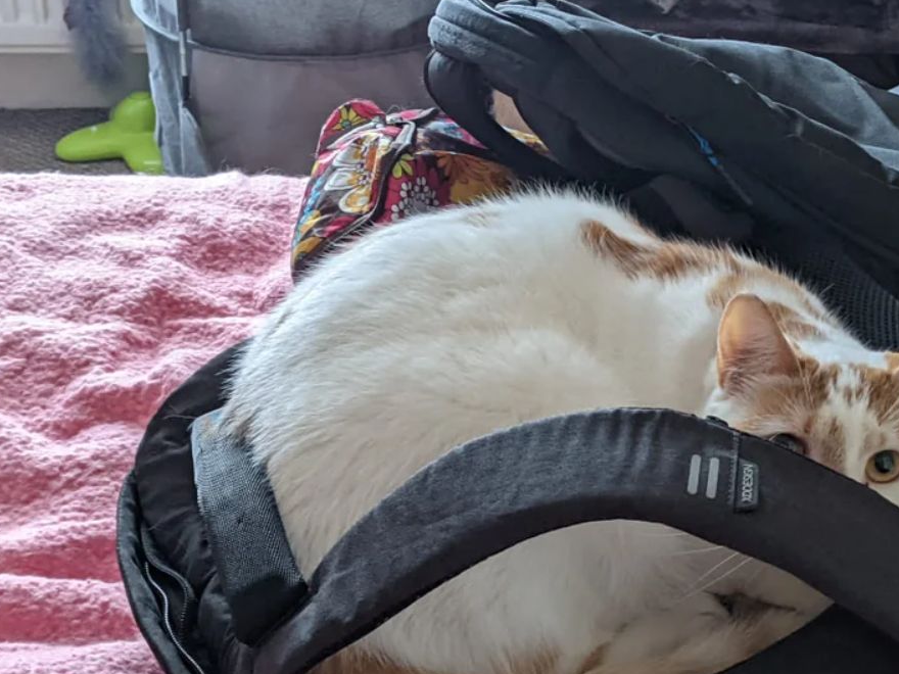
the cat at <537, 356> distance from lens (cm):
77
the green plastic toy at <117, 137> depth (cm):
186
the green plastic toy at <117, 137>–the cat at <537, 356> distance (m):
1.22
